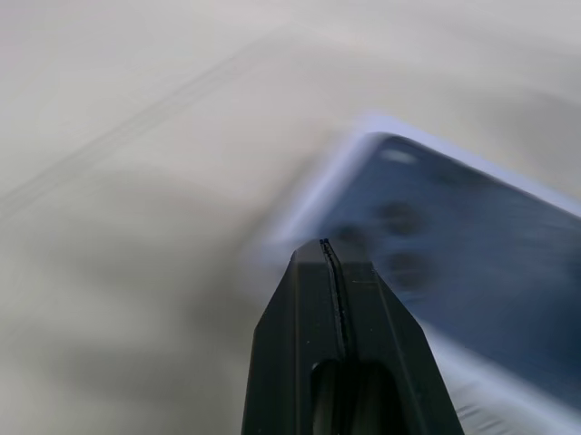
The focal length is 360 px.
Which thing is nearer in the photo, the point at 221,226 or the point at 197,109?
the point at 221,226

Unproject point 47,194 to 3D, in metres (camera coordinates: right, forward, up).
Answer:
(-0.106, 0.154, 0.011)

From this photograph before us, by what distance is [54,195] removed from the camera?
0.505ft

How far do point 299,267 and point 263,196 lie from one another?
8.3 centimetres

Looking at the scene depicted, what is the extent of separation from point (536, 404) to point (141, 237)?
0.143m

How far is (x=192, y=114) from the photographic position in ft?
0.634

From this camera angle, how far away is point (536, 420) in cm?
9.6

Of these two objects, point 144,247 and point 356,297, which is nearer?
point 356,297

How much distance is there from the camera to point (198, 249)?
14.1 cm

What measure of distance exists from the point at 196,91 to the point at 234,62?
0.122 feet

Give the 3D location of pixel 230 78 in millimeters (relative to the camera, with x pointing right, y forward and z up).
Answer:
(-37, 216, 85)

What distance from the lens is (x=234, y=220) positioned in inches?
5.85

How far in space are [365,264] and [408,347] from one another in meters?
0.020

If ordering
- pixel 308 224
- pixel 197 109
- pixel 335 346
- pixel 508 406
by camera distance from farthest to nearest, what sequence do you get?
pixel 197 109, pixel 308 224, pixel 508 406, pixel 335 346

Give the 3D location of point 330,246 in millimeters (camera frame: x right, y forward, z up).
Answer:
(9, 83, -6)

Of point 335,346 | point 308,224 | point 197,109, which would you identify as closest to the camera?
point 335,346

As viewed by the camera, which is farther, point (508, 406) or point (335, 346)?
point (508, 406)

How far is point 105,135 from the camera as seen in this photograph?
179 millimetres

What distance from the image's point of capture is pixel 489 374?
0.100m

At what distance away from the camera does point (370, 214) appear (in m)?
0.130

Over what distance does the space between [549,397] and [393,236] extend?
0.205 ft

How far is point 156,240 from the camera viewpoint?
0.143 m

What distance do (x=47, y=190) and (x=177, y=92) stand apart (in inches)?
3.45
